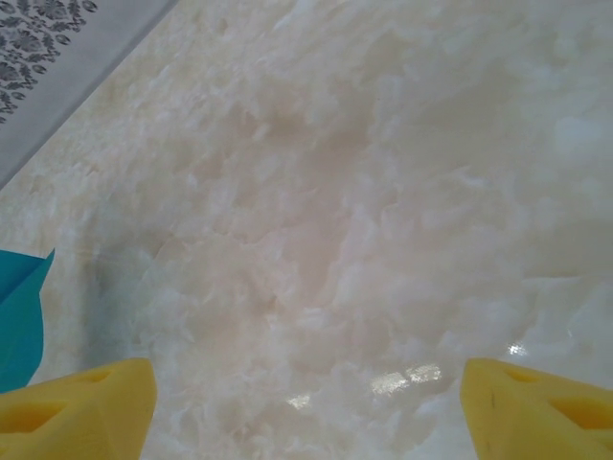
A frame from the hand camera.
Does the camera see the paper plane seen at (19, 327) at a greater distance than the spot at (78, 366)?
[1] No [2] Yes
1
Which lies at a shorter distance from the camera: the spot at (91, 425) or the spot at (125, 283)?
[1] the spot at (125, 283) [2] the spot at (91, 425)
2
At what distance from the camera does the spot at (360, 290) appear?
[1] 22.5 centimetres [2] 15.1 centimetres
1
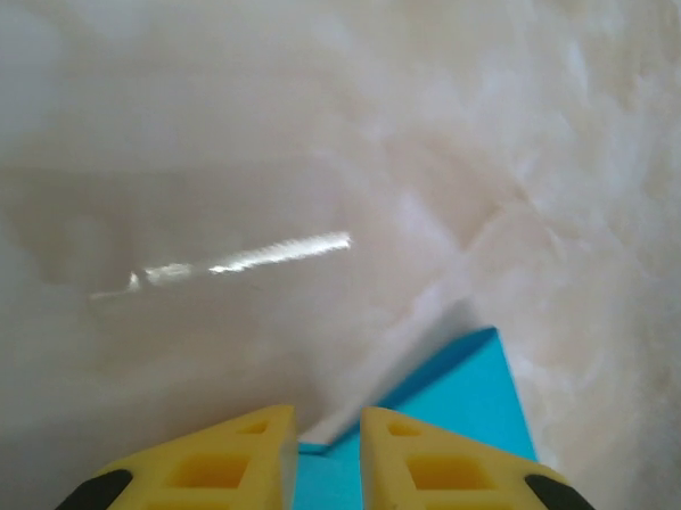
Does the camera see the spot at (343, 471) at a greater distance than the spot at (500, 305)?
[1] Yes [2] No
2
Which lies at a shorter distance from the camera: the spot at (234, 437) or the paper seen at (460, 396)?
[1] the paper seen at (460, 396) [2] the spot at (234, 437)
2
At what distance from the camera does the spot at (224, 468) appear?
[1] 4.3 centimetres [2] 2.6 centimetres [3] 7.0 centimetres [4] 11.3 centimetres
3
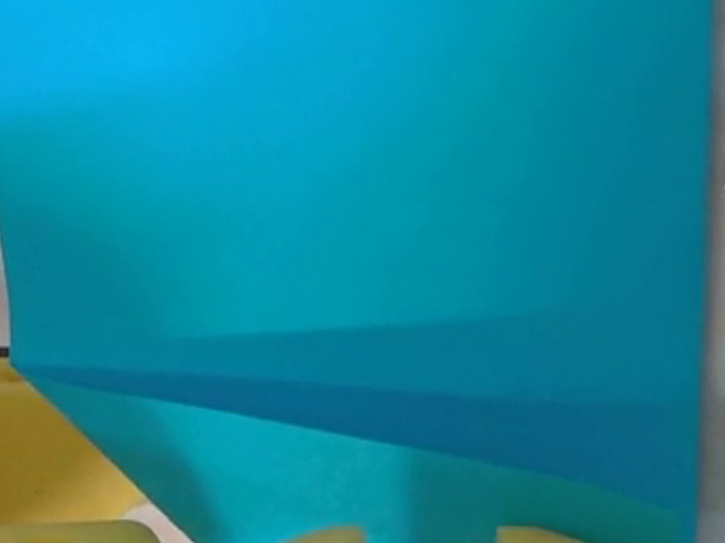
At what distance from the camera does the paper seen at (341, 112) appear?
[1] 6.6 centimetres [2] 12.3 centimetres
2
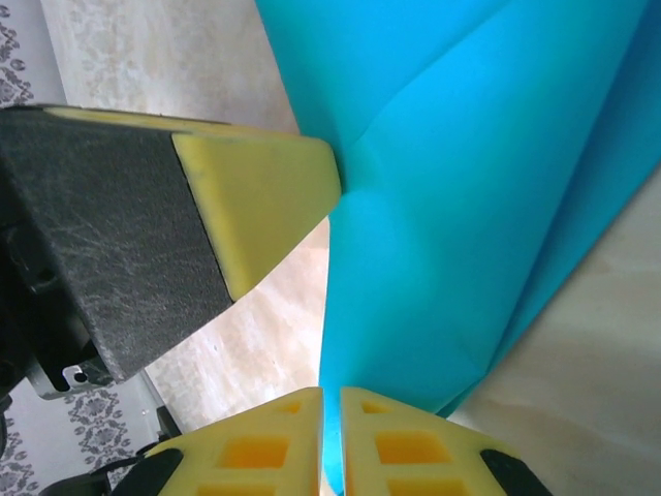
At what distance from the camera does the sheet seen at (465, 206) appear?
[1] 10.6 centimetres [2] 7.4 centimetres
2
